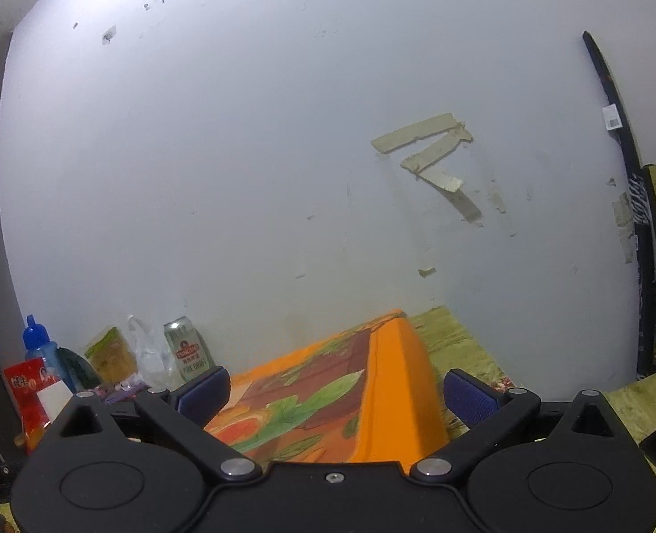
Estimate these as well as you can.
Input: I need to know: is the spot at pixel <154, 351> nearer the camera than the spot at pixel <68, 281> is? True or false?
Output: True
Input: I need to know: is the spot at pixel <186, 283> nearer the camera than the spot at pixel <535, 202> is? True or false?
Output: False
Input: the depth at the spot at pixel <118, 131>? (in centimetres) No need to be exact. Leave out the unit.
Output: 65
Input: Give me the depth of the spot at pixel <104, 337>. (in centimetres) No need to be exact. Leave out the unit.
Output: 68
